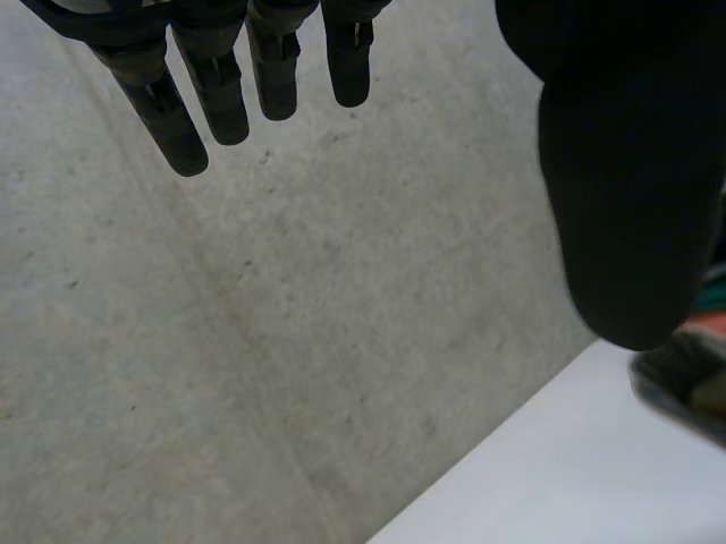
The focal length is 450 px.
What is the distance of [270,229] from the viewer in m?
0.68

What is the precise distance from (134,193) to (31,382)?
0.871 feet

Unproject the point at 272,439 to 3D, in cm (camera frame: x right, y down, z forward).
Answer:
(-12.4, 22.2, 60.2)

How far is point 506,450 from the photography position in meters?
0.65

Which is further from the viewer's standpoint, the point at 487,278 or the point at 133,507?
the point at 487,278

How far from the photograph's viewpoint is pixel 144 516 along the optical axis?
52.1cm

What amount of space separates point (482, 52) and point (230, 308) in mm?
786

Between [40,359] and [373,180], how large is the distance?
0.54 metres

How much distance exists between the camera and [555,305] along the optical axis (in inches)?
34.55

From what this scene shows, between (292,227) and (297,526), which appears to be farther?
(292,227)

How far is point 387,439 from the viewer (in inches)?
26.28

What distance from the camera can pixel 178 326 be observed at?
0.59 meters

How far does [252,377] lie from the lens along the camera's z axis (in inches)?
24.05

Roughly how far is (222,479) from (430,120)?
0.71 metres

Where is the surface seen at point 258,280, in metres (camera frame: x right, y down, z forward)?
(-0.154, 0.007, 0.649)

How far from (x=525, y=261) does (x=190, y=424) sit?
2.163 feet

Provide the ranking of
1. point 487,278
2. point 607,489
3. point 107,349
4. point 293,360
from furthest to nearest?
point 487,278
point 293,360
point 107,349
point 607,489

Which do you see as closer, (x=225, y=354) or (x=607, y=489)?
(x=607, y=489)

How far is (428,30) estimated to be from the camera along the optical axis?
92.6 cm

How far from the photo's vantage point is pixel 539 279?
2.875 ft

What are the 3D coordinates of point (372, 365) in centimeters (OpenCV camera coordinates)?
(1.3, 13.9, 68.8)

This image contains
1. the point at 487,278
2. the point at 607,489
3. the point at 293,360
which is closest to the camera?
the point at 607,489

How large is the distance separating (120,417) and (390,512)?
0.39 meters
